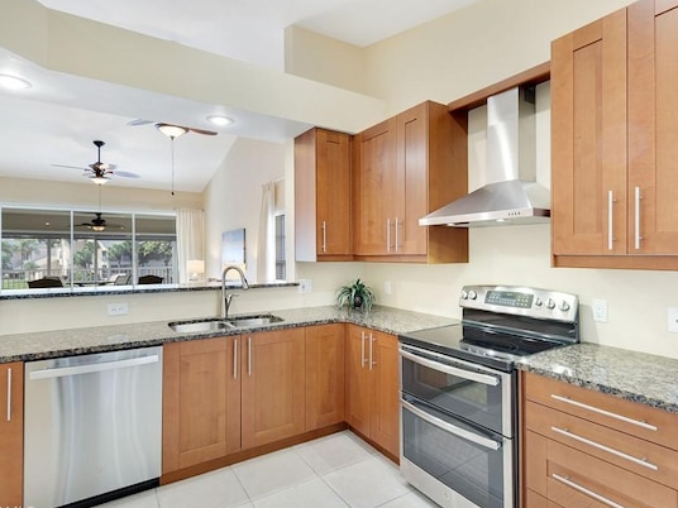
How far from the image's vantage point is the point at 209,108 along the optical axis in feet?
8.84

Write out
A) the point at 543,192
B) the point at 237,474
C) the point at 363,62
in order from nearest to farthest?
the point at 543,192
the point at 237,474
the point at 363,62

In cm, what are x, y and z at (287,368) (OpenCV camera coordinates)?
(-35, 80, 274)

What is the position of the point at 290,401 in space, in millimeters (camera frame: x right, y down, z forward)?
(-338, 1033, 2754)

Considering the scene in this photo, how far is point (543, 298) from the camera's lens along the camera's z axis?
215 centimetres

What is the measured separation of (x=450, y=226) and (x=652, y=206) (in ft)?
4.05

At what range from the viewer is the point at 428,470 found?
2.12m

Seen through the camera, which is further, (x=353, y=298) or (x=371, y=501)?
(x=353, y=298)

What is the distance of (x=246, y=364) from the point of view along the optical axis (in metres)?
2.57

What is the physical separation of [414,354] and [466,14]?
2.35 meters

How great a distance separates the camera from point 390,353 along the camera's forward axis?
249 centimetres

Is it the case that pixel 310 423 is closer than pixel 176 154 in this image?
Yes

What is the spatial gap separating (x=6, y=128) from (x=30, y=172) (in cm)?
182

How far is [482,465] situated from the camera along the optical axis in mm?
1827

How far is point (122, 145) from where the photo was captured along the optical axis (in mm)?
6148

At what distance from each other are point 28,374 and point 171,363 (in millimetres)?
651

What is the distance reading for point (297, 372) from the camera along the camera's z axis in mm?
2774

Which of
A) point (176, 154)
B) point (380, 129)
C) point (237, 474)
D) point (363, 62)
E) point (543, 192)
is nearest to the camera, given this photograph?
point (543, 192)

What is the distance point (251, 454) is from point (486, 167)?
8.06 feet

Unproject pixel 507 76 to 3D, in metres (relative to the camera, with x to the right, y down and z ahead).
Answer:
(1.07, -1.12, 2.45)

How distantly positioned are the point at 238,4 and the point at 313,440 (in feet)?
10.6

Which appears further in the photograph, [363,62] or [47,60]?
[363,62]

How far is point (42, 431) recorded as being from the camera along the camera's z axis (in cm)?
203
